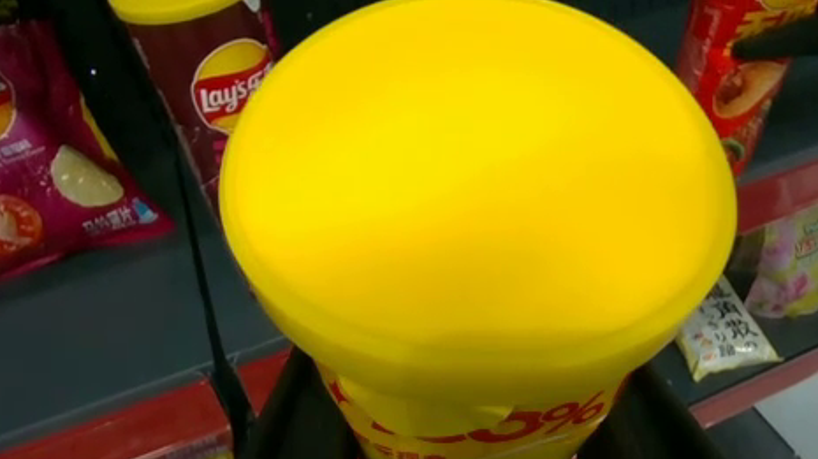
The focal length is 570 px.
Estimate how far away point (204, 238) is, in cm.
46.5
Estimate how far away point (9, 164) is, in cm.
40.7
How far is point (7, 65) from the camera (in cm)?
41.4
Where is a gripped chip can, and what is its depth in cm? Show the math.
Pixel: (736, 87)
Endpoints: (682, 43), (779, 85)
Apparent size = sqrt((779 - 682)^2 + (85 - 43)^2) = 106 px
Physical size: about 7.3 cm
Distance from the camera = focal length * physical size / apparent size = 570 * 7.3 / 106 = 39.3 cm
